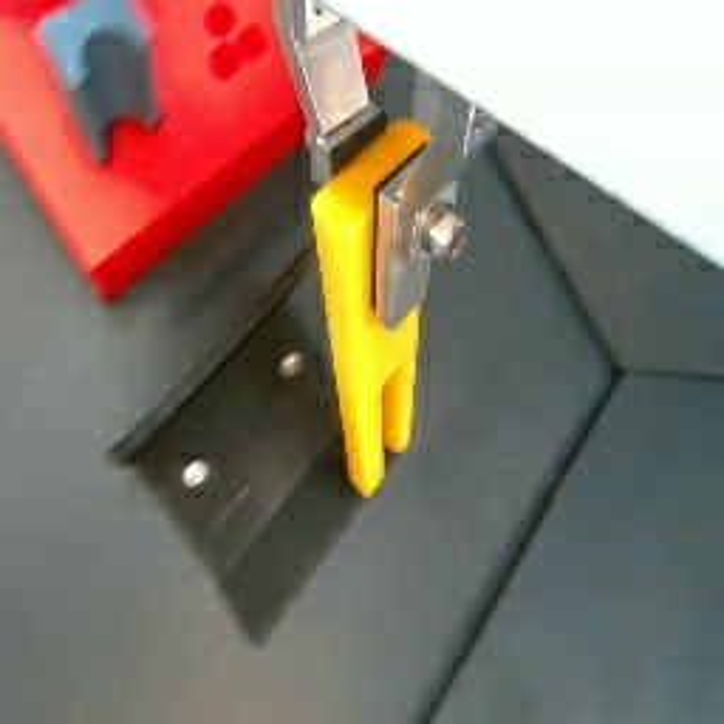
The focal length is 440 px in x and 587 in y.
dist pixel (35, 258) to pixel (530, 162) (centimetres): 35.8
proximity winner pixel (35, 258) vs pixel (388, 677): pixel (35, 258)
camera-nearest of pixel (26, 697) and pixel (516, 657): pixel (26, 697)
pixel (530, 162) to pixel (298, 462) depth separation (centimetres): 8.3
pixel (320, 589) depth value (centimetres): 28.4
